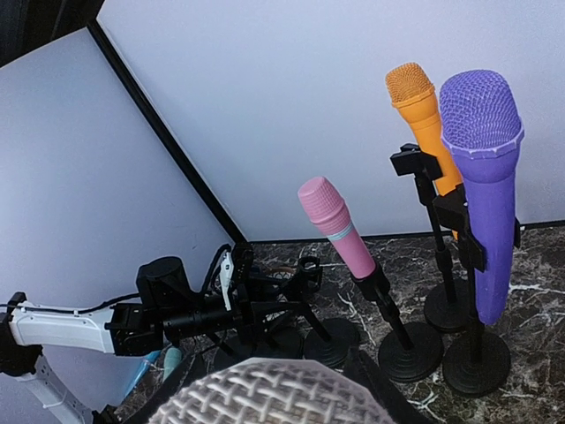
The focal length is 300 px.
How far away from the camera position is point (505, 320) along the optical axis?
367 millimetres

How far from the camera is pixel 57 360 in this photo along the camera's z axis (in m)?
0.594

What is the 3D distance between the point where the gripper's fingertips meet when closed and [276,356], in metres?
0.513

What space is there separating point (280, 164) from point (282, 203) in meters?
0.136

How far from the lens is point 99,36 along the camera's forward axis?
2.383 feet

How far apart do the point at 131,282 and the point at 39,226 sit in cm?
31.2

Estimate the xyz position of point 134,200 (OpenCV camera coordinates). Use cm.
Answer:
(-41.6, -3.4, 83.2)

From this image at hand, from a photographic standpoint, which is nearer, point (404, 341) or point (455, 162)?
point (455, 162)

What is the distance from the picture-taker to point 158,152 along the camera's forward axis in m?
0.903

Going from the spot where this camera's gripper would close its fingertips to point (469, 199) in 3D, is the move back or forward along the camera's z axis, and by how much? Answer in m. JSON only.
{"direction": "forward", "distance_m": 0.069}

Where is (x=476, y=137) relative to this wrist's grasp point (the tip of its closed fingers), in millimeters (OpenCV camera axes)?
(99, -89, 30)

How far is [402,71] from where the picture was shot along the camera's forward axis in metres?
0.251

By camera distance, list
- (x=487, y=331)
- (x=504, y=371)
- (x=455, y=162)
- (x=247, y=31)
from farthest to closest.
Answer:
1. (x=247, y=31)
2. (x=487, y=331)
3. (x=504, y=371)
4. (x=455, y=162)

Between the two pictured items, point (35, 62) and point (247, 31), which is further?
point (35, 62)

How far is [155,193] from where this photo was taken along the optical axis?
2.908 ft

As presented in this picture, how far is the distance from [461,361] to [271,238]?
72.5 cm

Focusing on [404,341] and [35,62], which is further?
[35,62]

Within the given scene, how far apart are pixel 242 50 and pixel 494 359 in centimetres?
73.1

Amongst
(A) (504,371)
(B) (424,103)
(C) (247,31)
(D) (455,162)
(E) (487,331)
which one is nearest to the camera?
(D) (455,162)

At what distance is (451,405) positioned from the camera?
0.319 m

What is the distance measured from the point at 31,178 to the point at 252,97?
24.04 inches

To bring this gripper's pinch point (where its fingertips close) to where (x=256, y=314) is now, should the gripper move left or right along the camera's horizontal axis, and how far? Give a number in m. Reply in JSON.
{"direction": "left", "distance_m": 0.025}

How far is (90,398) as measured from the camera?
2.079ft

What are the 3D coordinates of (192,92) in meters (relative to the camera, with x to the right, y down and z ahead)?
(-0.218, -0.319, 0.743)

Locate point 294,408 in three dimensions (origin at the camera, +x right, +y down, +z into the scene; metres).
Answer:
(0.005, 0.046, 0.060)

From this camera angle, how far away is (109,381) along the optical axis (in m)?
0.686

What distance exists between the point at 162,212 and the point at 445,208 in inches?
32.82
